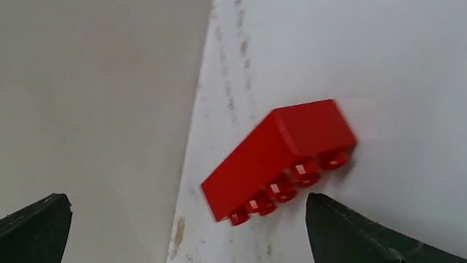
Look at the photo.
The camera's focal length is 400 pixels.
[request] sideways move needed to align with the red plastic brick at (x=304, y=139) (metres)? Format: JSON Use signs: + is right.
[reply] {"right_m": 0.041}
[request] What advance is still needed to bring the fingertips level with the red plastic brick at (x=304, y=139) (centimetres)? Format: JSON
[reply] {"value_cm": 0.8}
